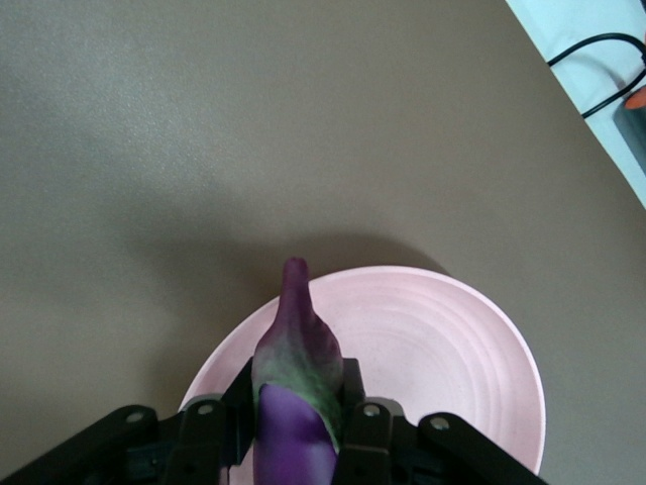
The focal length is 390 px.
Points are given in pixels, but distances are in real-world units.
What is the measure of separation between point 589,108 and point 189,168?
238 millimetres

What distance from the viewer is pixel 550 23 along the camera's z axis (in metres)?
0.22

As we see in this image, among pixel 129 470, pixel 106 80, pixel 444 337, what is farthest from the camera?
pixel 444 337

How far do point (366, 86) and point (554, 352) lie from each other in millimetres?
199

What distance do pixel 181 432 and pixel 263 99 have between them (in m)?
0.15

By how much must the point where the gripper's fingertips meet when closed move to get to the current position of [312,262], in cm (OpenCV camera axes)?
(0.3, -5.4, 3.7)

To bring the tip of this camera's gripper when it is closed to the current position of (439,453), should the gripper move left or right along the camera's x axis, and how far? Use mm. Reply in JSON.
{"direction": "right", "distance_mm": 40}

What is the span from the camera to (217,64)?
0.18 m

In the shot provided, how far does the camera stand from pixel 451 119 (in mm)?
210

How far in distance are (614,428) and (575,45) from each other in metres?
0.25

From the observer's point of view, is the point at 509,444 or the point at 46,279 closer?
the point at 46,279

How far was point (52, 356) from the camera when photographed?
0.18 meters

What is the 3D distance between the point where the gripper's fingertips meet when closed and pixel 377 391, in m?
0.07

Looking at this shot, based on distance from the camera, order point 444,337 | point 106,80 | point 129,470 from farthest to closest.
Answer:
1. point 444,337
2. point 106,80
3. point 129,470

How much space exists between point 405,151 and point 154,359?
0.540 ft

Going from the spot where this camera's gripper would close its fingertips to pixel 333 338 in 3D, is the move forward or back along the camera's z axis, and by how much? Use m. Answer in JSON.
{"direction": "back", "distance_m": 0.028}

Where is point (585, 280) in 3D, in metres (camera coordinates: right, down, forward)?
(0.164, 0.021, 0.244)

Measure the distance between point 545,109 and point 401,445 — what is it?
0.670 ft

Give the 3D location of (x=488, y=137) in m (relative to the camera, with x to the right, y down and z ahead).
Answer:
(0.090, -0.060, 0.216)

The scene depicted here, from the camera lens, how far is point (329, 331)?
5.33 inches

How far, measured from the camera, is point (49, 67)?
0.543 ft

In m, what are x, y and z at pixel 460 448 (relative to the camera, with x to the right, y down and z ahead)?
(0.035, 0.052, 0.100)

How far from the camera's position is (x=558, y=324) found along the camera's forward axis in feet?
0.80

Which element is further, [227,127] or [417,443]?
[227,127]

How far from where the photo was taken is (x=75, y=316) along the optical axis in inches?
7.09

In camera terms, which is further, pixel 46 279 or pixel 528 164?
pixel 528 164

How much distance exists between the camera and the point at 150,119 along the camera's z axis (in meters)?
0.18
